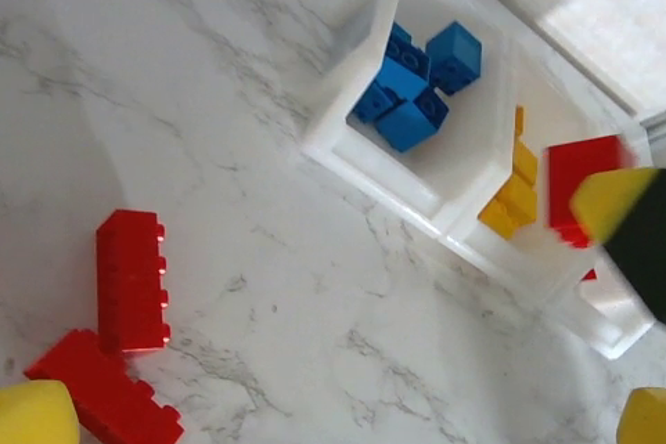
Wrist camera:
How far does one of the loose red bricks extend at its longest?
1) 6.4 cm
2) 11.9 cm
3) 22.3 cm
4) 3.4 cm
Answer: 1)
